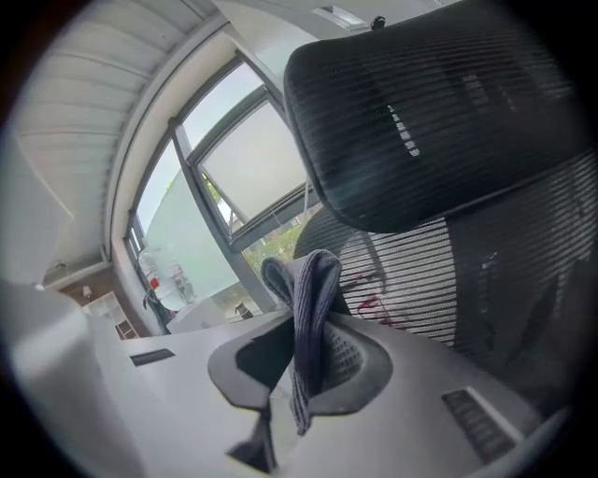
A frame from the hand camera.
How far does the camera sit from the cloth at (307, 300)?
Approximately 88 millimetres.

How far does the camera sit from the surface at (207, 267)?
Approximately 1282 millimetres.

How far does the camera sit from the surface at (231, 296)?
Approximately 1321 millimetres.

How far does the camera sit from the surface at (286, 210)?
Approximately 903 millimetres.

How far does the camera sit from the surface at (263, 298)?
Approximately 1155 millimetres.

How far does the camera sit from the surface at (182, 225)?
Approximately 1219 millimetres.

